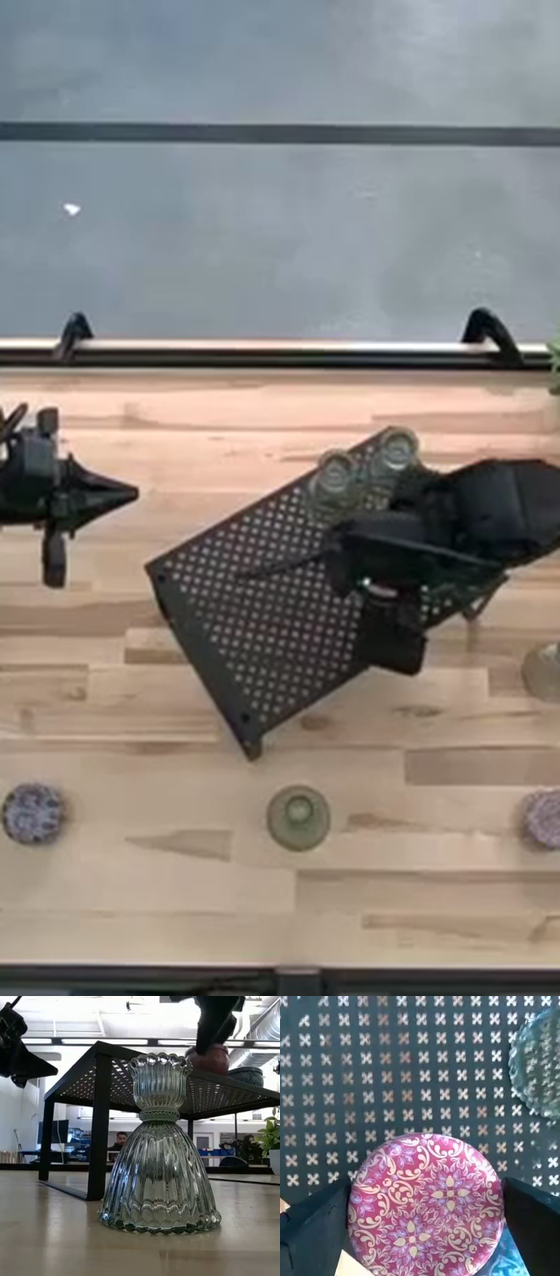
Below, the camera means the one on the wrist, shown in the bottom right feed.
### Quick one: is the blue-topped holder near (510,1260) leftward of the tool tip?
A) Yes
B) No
B)

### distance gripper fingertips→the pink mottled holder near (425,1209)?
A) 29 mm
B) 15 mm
B)

